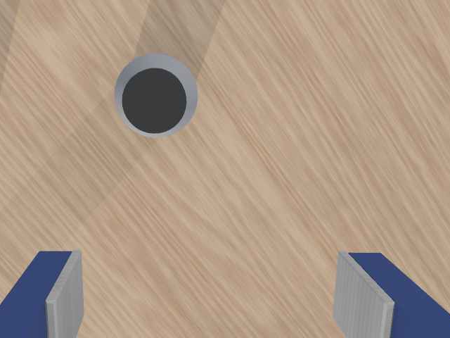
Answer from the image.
What lateral and vertical jog brings the TCP onto the line toward the bottle? Use inches. left by 0.7 / up by 1.7
What lateral and vertical jog brings the TCP onto the line toward the surface at 336,20? Use inches. right by 3.8 / up by 3.4
What lateral and vertical jog brings the TCP onto the line toward the surface at 408,40? Use inches. right by 5.7 / up by 2.9
How far to go forward till I'm level with the bottle? Use inches. 3.9
Is the fingertip distance to the surface at 379,226 shorter than 5.7 inches? no
Going 10 inches along the direction the fingers point: short of the surface at 408,40 still? no
